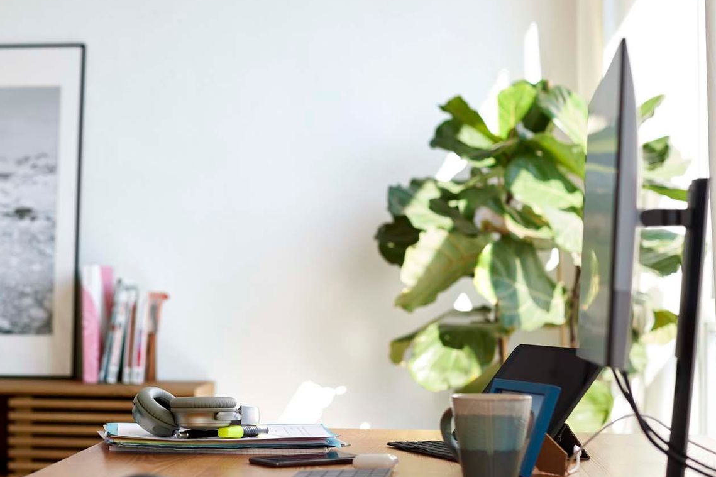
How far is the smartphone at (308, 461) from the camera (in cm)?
162.7
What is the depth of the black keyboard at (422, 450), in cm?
177.4
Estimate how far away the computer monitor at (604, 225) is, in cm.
117.6
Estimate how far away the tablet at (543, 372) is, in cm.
164.9
